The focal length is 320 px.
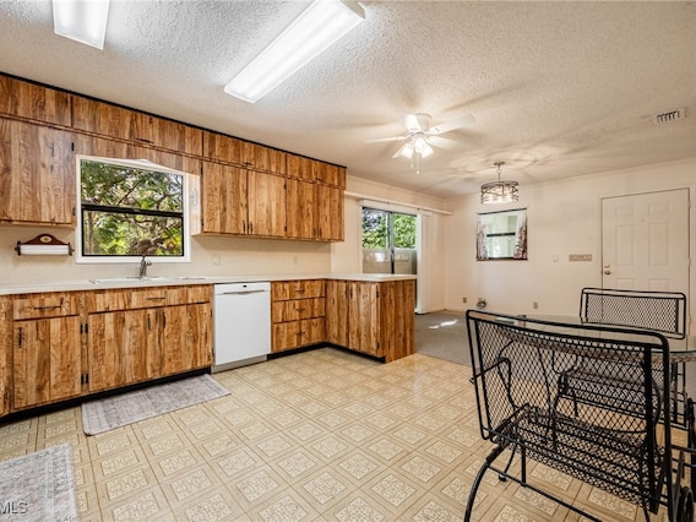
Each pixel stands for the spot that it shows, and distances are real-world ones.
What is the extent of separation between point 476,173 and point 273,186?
3238 mm

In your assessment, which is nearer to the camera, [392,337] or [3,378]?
[3,378]

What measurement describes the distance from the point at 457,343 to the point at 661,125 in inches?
124

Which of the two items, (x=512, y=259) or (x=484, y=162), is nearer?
(x=484, y=162)

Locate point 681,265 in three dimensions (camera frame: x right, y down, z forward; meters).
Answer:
(4.56, 0.06, 4.58)

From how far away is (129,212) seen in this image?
3.14m

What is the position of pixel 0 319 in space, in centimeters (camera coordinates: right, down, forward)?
(-236, 39, 205)

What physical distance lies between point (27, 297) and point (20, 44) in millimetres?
1693

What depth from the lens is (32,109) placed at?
2.37 meters

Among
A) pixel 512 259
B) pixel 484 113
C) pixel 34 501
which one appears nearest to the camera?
pixel 34 501

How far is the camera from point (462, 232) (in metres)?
6.84

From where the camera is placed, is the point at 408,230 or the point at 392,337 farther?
the point at 408,230

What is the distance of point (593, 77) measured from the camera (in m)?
2.50

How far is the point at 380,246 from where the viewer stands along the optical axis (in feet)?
19.6

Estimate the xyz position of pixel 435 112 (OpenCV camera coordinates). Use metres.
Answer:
(0.81, -1.40, 3.03)

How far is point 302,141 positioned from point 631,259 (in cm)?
513

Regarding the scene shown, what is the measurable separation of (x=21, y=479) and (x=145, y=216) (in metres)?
2.34

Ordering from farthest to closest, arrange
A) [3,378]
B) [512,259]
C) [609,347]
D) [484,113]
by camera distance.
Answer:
[512,259], [484,113], [3,378], [609,347]

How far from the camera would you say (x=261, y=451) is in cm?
192

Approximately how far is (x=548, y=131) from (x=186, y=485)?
14.3ft

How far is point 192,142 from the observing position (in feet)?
10.6

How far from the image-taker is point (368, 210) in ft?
18.7

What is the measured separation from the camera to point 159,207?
3.34m
